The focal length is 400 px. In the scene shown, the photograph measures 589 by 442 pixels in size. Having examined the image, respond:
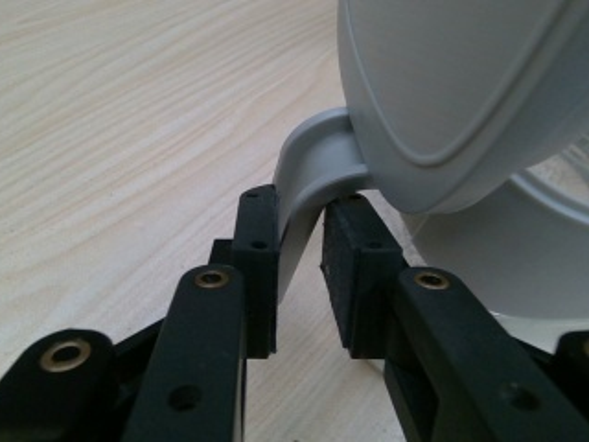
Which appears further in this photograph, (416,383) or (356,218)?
(356,218)

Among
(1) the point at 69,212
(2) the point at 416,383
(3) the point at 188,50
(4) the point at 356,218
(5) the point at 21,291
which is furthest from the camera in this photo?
(3) the point at 188,50

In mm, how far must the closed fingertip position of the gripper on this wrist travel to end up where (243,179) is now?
96

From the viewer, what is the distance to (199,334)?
2.40 inches

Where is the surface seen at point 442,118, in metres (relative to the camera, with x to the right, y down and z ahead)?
(0.024, -0.017, 0.067)

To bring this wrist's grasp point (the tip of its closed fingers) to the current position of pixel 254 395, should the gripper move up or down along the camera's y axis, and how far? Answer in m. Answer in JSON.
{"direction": "down", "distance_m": 0.055}

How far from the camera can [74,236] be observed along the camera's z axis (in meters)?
0.169

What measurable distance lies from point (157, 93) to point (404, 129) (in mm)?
193

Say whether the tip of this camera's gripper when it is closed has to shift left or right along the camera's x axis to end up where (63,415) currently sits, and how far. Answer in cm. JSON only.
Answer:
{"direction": "left", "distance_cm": 3.3}

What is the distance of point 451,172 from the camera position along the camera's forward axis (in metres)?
0.068

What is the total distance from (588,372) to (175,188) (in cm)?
17.1

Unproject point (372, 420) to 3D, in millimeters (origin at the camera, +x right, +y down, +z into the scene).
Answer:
(28, 71, 143)

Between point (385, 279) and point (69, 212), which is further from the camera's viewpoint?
point (69, 212)

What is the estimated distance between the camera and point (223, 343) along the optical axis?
0.059 m

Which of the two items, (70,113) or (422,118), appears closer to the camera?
(422,118)

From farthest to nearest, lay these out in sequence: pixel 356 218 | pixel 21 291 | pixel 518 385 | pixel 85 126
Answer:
pixel 85 126 > pixel 21 291 > pixel 356 218 > pixel 518 385

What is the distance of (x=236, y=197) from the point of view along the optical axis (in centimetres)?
19.3

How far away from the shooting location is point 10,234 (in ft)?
0.543

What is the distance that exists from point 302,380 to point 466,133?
11.5cm

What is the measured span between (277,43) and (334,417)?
0.779 feet

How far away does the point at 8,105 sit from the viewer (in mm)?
210

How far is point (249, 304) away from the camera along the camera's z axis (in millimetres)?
82

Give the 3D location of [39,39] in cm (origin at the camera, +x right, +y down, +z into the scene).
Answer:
(-16.4, -11.7, 24.7)

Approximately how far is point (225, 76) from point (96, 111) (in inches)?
3.14

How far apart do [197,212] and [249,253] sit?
111 millimetres

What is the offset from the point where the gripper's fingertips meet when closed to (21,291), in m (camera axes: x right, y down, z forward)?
(-0.112, 0.021, 0.038)

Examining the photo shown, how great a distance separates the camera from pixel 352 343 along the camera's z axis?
87 mm
